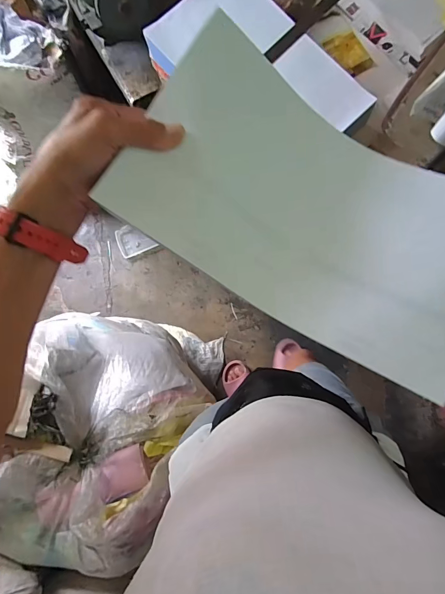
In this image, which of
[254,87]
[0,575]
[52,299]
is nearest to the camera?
[254,87]

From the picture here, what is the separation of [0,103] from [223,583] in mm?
1358

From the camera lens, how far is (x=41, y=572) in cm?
83.7

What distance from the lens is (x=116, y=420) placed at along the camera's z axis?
31.54 inches

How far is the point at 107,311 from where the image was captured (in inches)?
61.51

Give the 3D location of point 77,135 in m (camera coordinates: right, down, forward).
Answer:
(-0.108, -0.120, 0.276)

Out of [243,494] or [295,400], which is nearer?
[243,494]

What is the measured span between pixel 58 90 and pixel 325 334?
4.055 feet

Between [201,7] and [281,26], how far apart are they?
140 mm

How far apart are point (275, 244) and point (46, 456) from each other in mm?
724

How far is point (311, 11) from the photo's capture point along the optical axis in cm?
61.9

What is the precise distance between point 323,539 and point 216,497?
0.103 meters

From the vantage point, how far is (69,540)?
0.761m

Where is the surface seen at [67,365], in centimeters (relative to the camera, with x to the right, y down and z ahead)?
(-35.9, 16.3, 84.2)

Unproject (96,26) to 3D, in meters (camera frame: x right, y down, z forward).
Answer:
(-0.268, -0.584, 0.802)

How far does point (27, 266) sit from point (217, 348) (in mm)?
1206

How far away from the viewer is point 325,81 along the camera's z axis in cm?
56.4

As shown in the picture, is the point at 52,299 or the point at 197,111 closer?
the point at 197,111

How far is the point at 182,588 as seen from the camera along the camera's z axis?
7.78 inches

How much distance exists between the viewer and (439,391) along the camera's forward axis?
28.8cm

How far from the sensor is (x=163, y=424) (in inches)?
32.33

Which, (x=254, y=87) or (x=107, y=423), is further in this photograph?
(x=107, y=423)

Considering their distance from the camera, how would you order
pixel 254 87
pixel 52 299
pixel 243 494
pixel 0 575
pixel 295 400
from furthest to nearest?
1. pixel 52 299
2. pixel 0 575
3. pixel 295 400
4. pixel 254 87
5. pixel 243 494
